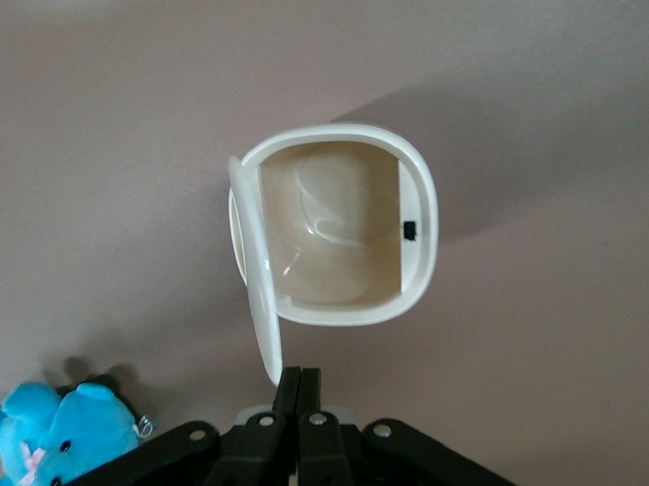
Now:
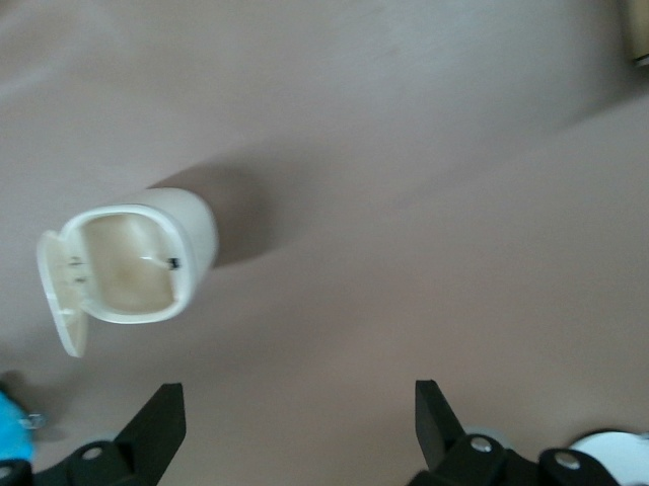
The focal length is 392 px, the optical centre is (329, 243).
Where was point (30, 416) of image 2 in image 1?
[140, 422]
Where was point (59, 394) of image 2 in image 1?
[175, 397]
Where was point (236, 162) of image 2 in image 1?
[463, 85]
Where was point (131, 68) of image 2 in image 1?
out of view
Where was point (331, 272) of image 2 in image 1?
[581, 262]
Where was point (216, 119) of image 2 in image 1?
[442, 15]
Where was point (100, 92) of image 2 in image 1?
out of view
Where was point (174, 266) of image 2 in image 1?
[410, 234]
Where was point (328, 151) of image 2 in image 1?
[621, 63]
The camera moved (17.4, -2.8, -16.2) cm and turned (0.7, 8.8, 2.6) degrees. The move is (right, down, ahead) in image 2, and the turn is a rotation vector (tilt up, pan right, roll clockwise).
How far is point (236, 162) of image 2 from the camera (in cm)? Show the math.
Match in image 1: (463, 85)
Lens distortion: small
Without the rotation = (463, 85) rotated by (-0.7, -8.8, -2.6) degrees = (391, 92)
Disparity in x = 391 - 236 = 155 px
Pixels from centre = 391 - 329 = 62 px
Depth = (focal length · move right - pixels from centre · move ahead) / disparity = (392 · 17.4 - 62 · (-16.2)) / 155 = (6820.8 - (-1004.4)) / 155 = 7825.2 / 155 = 50.5 cm
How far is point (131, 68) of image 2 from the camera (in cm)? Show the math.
Match in image 1: out of view, so can't triangulate
Depth ≈ 46.6 cm
